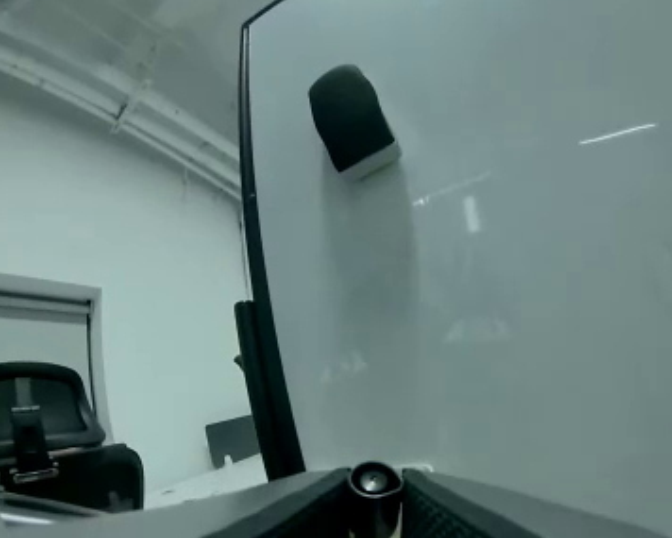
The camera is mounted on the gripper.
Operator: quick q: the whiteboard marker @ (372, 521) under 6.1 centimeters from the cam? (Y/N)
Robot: N
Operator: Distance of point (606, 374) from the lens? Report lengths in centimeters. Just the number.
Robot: 12.0
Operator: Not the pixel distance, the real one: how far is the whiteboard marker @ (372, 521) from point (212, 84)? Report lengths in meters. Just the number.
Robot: 3.019
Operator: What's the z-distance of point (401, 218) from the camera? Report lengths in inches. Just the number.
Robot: 8.6
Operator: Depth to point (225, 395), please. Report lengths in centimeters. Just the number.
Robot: 178.7
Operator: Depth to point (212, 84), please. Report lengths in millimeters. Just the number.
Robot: 2311
